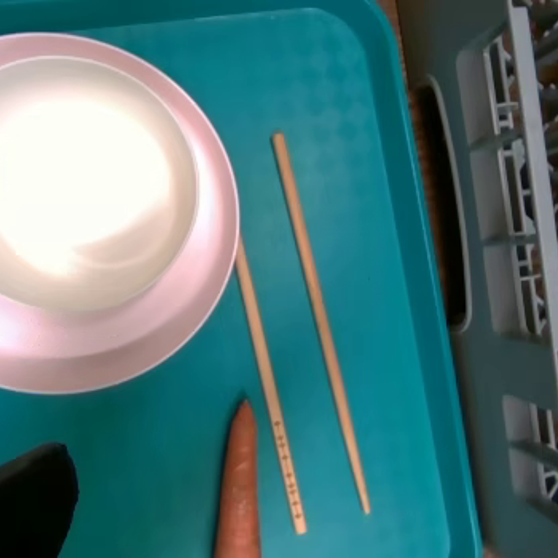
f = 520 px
Question: If the left half of the photo were blacked out, could you still see the white bowl at (61, 174)?
Answer: no

Question: With respect to the carrot at (238, 539), does a rightward slide of the gripper in the camera image move it toward it or away from it?
Answer: away from it

Question: In the camera image, with column numbers increasing leftward, does the carrot at (238, 539) have a larger or smaller column number than the gripper?
Answer: larger

